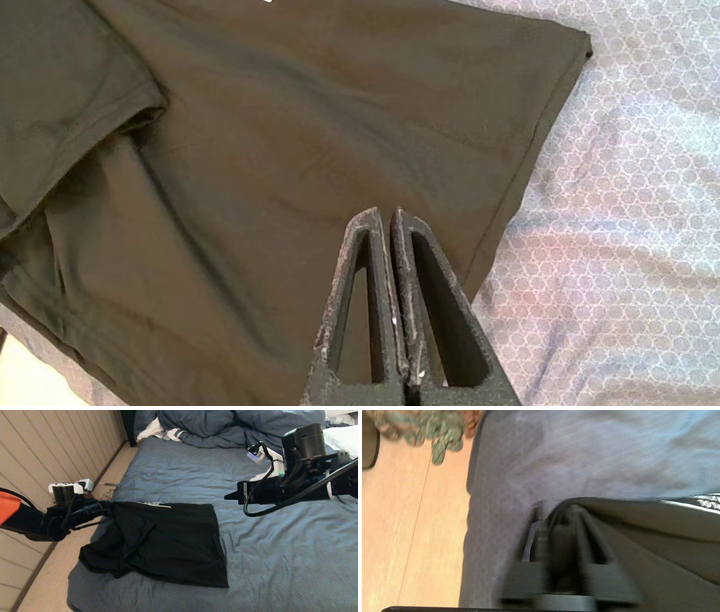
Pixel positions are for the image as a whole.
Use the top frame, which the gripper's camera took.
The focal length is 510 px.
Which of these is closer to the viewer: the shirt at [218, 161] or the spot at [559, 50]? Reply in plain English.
In the depth comparison of the shirt at [218, 161] and the spot at [559, 50], the closer one is the spot at [559, 50].

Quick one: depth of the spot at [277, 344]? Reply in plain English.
The distance from the camera to the spot at [277, 344] comes out to 29.6 centimetres.

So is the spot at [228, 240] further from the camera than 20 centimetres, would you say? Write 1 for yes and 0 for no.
1

